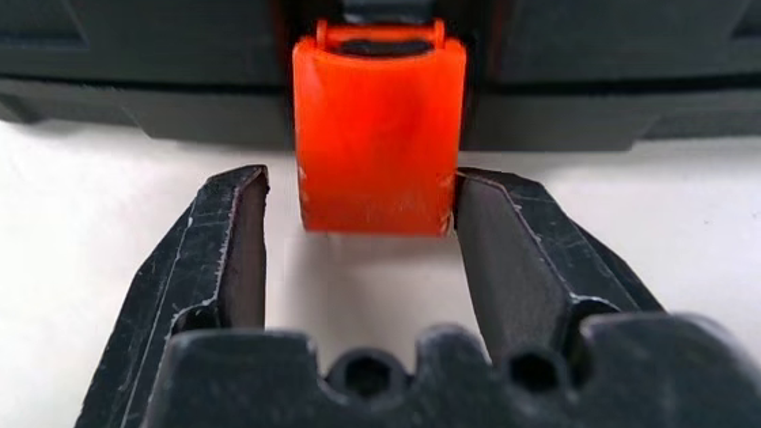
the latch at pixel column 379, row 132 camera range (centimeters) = 9.2
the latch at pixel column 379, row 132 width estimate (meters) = 0.028
